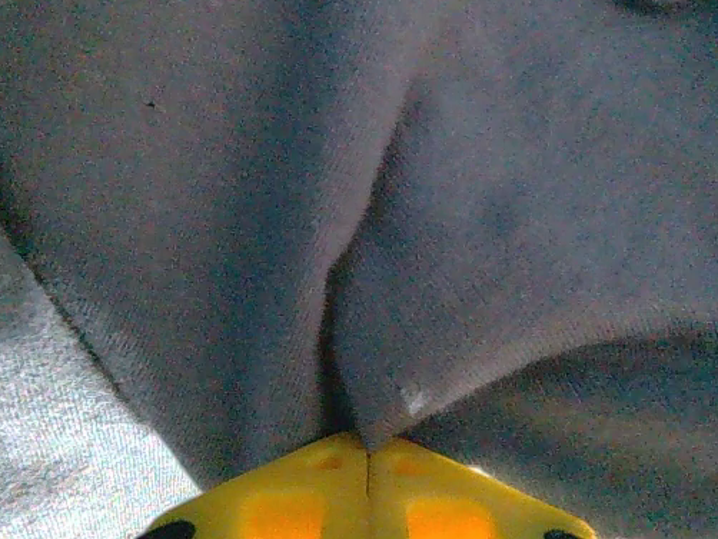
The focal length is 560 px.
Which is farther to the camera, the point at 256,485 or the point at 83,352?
the point at 83,352

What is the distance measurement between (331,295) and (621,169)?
0.07 meters

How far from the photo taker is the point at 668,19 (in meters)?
0.12

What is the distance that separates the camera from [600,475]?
8.9 cm

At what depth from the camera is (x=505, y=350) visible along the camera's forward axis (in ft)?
0.28

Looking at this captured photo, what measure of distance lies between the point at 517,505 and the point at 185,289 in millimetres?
58

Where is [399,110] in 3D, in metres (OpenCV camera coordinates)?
(0.006, -0.025, 0.087)

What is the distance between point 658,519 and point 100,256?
0.10m

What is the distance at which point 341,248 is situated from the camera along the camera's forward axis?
84 millimetres

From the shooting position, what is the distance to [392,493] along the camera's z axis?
0.07 meters

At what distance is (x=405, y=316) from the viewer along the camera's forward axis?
8.3 cm

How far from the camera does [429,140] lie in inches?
3.55

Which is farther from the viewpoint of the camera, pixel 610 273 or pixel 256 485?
pixel 610 273

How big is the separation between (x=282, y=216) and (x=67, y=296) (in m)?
0.04

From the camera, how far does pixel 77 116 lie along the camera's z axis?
8.3 cm

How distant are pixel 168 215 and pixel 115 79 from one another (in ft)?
0.07

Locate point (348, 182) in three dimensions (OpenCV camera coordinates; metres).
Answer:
(-0.002, -0.013, 0.082)

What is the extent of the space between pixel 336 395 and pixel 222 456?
22mm

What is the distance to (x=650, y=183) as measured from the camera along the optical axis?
0.11 m

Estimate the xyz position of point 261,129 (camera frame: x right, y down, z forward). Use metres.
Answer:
(-0.015, -0.021, 0.085)
